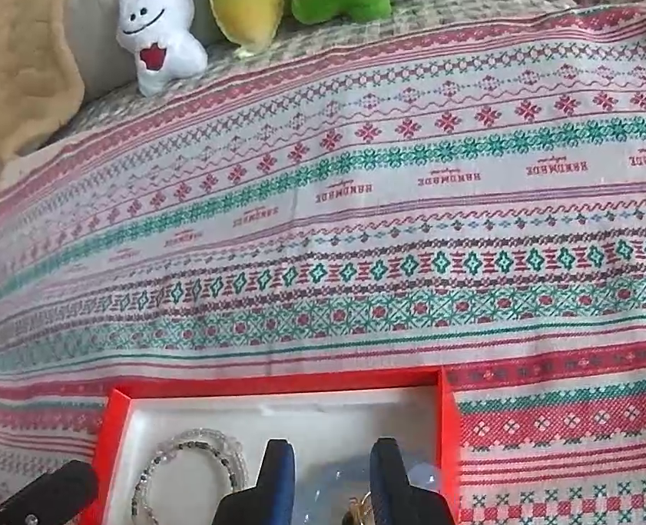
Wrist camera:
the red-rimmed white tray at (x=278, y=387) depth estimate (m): 0.215
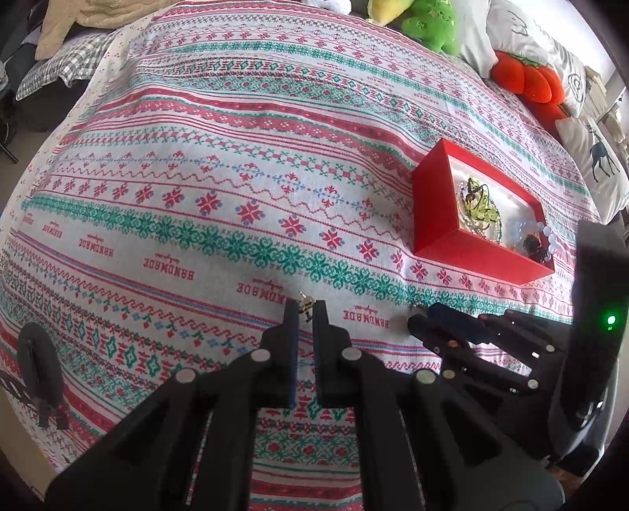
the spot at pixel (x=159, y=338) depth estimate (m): 0.125
